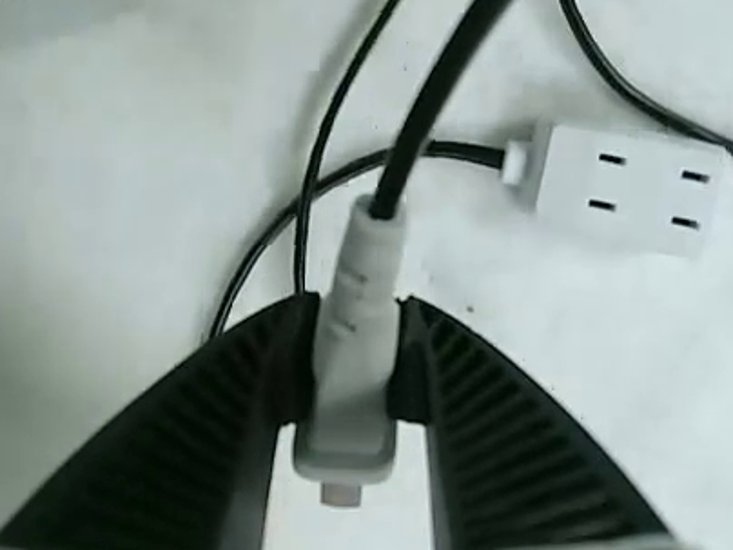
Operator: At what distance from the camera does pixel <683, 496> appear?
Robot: About 25.0 centimetres.
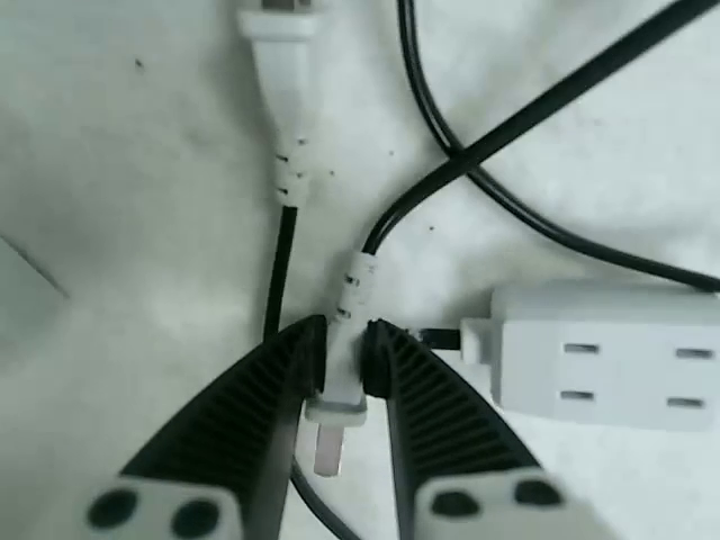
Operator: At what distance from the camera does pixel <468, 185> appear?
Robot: About 9.9 centimetres.
